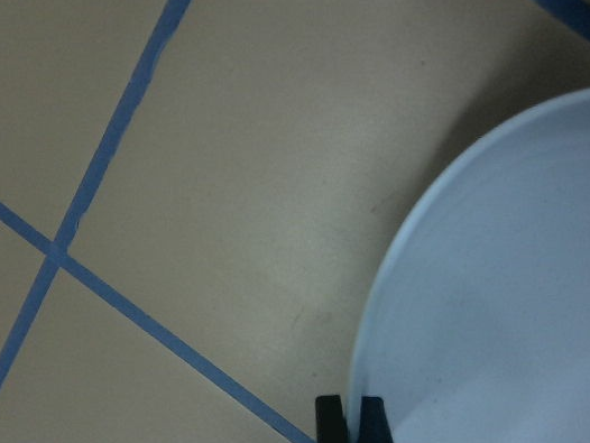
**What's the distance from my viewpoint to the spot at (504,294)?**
~19.7 cm

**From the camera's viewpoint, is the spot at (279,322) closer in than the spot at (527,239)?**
No

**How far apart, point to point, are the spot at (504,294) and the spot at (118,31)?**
~20.7 cm

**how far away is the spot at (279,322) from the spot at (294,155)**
~8.5 cm

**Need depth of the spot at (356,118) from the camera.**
~22.9 cm

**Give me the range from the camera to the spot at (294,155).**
~24.0 cm

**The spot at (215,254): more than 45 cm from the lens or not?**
No

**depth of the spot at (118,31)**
~25.0 cm

